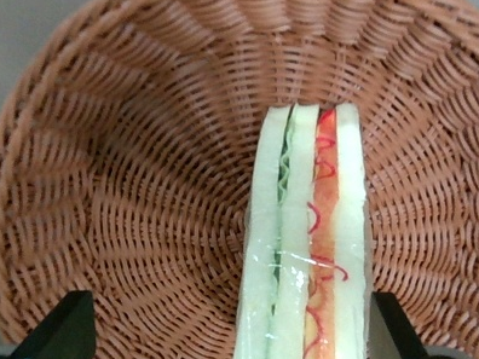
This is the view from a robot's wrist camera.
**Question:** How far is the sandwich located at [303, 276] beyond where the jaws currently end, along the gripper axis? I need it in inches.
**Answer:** 1.0

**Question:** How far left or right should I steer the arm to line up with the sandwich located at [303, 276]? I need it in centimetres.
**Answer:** right by 2.5

